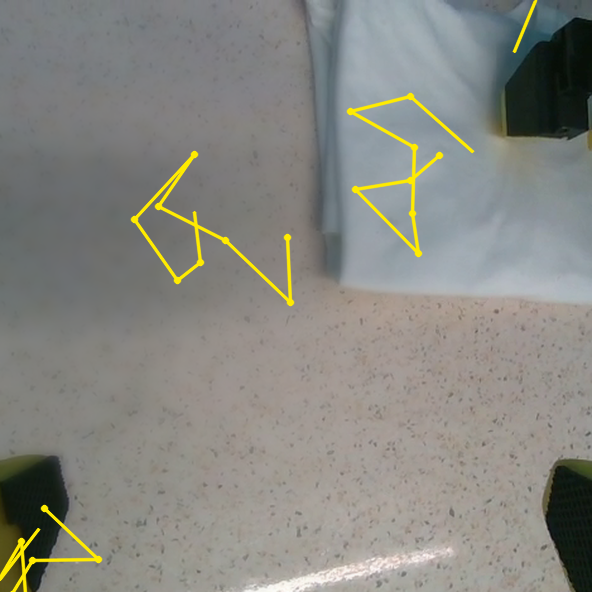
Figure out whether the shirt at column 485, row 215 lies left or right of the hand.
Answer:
right
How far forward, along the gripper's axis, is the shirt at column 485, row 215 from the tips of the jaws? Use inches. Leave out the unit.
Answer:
11
